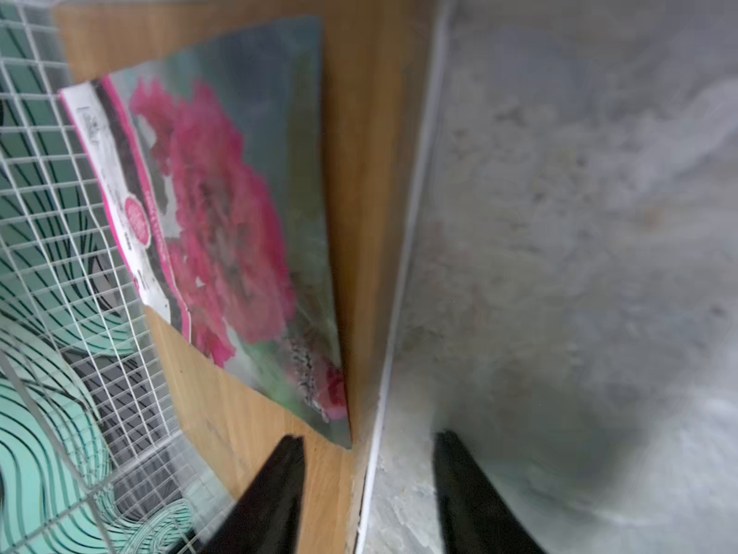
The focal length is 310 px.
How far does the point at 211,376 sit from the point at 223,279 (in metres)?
0.09

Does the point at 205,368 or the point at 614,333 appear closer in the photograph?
the point at 614,333

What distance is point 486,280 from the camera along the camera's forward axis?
7.4cm

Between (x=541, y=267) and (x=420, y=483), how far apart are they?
8.4 centimetres

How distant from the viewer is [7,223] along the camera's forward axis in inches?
10.28

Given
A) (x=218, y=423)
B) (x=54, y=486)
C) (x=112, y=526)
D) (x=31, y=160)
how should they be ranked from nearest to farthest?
(x=218, y=423) → (x=31, y=160) → (x=54, y=486) → (x=112, y=526)

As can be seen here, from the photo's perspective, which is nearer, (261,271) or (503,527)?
(503,527)

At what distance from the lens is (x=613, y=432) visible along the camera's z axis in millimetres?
69

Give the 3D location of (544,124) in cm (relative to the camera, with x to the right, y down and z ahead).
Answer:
(3.2, -2.6, 5.8)

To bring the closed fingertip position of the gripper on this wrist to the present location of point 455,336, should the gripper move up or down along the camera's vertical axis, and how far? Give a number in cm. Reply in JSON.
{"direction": "up", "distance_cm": 3.5}

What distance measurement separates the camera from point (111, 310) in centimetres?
34.7

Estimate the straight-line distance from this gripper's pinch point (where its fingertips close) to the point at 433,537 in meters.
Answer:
0.05

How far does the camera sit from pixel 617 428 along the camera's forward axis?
0.223 feet

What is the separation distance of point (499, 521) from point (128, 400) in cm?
49.9

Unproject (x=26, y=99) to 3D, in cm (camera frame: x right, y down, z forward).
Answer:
(-27.6, -13.3, 24.2)

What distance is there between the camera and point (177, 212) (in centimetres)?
11.8

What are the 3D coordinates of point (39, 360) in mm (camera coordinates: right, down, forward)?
(-345, 82, 318)

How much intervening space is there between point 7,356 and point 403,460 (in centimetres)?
40.9

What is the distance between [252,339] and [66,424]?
16.68 inches

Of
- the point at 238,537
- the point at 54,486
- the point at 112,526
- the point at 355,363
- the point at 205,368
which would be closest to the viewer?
the point at 238,537

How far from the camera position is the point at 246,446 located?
181 millimetres

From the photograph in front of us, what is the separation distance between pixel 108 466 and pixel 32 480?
3.08 inches

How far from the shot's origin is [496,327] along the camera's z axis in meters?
0.08

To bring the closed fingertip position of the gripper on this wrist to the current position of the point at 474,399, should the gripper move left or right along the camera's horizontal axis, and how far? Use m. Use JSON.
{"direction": "right", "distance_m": 0.030}

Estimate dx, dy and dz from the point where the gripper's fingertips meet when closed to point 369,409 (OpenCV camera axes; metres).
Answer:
(0.002, -0.008, 0.009)

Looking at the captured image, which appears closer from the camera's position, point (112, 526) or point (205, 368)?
point (205, 368)

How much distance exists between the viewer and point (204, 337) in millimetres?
145
